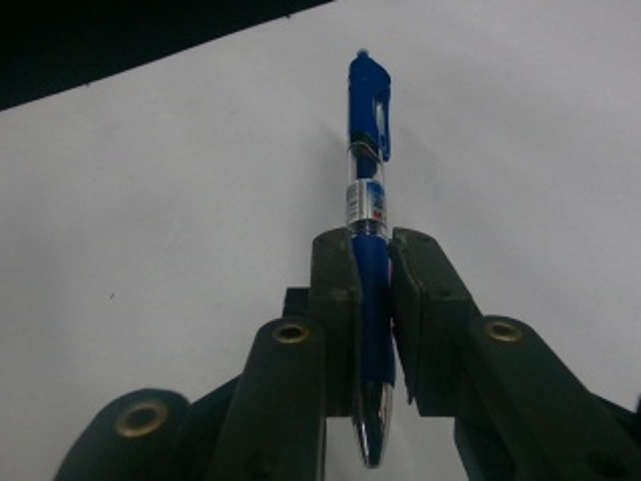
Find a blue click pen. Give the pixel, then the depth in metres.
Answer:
(369,189), 0.117 metres

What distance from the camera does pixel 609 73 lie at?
210 millimetres

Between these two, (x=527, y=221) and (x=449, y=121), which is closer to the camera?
(x=527, y=221)

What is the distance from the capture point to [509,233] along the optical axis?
0.516 feet

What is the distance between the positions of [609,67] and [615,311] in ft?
0.47

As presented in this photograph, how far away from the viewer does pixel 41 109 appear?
0.764ft

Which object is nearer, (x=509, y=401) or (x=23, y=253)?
(x=509, y=401)

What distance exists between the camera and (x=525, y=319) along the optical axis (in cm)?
13.6

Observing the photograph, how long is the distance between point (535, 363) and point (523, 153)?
5.64 inches

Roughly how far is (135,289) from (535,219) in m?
0.15

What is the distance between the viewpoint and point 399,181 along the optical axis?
17.8cm

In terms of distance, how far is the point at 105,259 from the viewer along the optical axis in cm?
16.8

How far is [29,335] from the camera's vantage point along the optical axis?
151 millimetres

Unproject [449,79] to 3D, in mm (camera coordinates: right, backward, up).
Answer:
(66, -218, 82)

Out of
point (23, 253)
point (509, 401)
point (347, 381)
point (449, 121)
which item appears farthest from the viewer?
point (449, 121)

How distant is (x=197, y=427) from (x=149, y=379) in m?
0.09

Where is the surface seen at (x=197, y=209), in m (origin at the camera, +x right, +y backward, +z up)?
(-0.050, -0.178, 0.013)

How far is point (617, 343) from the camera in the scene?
129 millimetres
